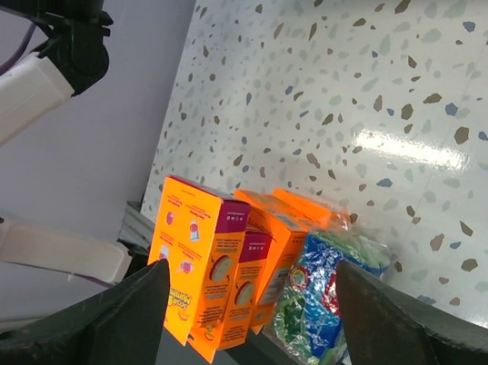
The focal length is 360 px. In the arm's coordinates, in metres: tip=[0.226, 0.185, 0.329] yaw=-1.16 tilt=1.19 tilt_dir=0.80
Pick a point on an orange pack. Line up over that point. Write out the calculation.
Orange pack: pixel (200, 226)
Where the gripper would land: (461, 273)
Error right in the picture ≈ -0.168 m
Error up in the picture ≈ 0.045 m
Picture right, in the arm's axes = (cos(yaw), sin(yaw)) = (cos(-1.16), sin(-1.16)) = (0.399, -0.917)
Picture up, in the arm's axes = (-sin(yaw), cos(yaw)) = (0.917, 0.399)
Move = error right × picture right + error up × picture up = -0.168 × (0.399, -0.917) + 0.045 × (0.917, 0.399) = (-0.026, 0.172) m
Goal = tip + move = (0.226, 0.185) + (-0.026, 0.172) = (0.200, 0.357) m
Length of the move = √((-0.026)² + 0.172²) = 0.174 m
Lined up before the move (within 0.02 m)? 0.174 ≥ 0.02, so no
